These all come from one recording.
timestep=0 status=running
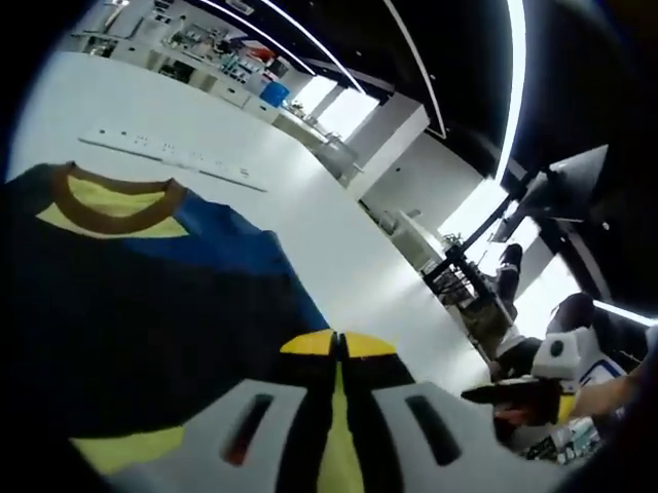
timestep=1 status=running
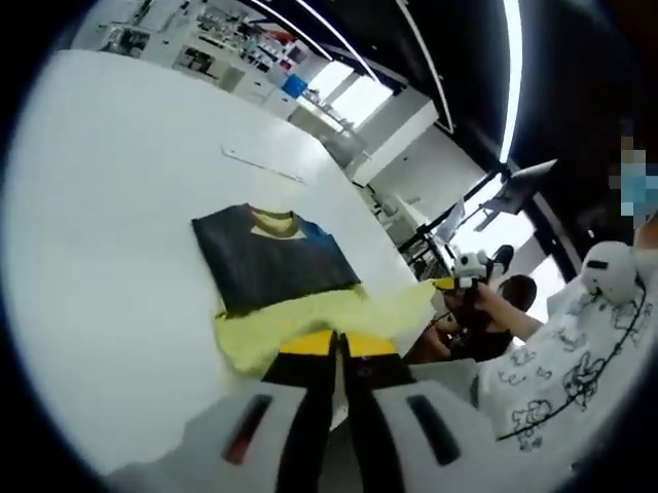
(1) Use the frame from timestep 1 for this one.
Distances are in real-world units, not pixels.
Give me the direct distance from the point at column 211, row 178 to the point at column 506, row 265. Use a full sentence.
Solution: Between the point at column 211, row 178 and the point at column 506, row 265, the distance is 273.6 centimeters.
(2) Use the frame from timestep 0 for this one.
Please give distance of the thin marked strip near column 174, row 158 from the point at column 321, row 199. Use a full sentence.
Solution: Between the thin marked strip near column 174, row 158 and the point at column 321, row 199, the distance is 32.9 centimeters.
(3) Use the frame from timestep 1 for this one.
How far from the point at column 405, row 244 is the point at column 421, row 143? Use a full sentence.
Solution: In the real scene, the point at column 421, row 143 and the point at column 405, row 244 are separated by 476.5 centimeters, point to point.
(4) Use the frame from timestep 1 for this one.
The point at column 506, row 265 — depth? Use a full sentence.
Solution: Along the camera's viewing axis, the point at column 506, row 265 is 192.8 centimeters out.
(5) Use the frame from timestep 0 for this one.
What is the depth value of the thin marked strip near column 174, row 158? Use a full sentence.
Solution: The thin marked strip near column 174, row 158 lies at roughly 19.6 centimeters from the camera.
